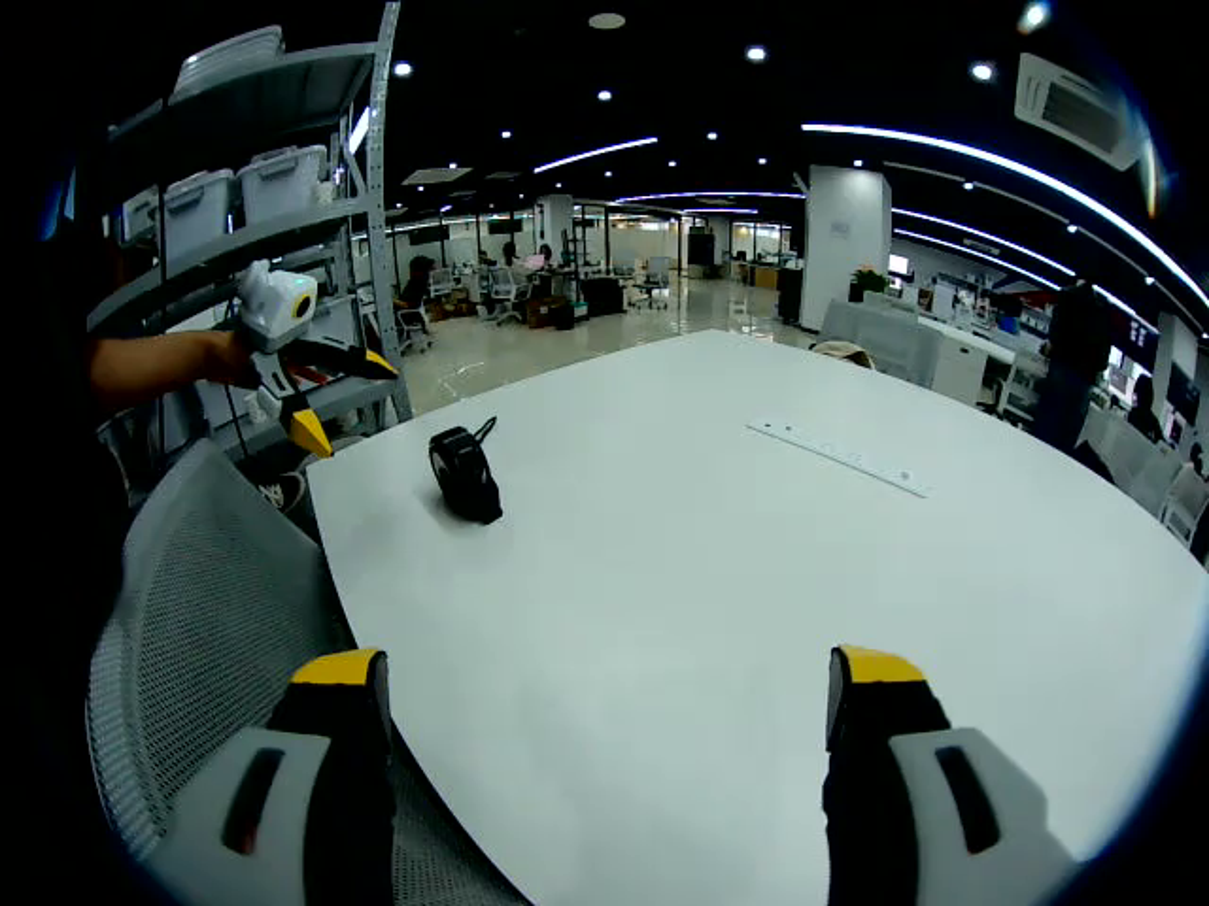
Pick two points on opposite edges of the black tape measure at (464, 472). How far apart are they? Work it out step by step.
Physical size ≈ 9.6 cm
Endpoints: (461, 428), (468, 518)
Size in pixels = sqrt((468 - 461)^2 + (518 - 428)^2) = 90 px
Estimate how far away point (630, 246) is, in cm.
562.1
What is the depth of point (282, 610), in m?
0.24
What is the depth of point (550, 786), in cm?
18.4
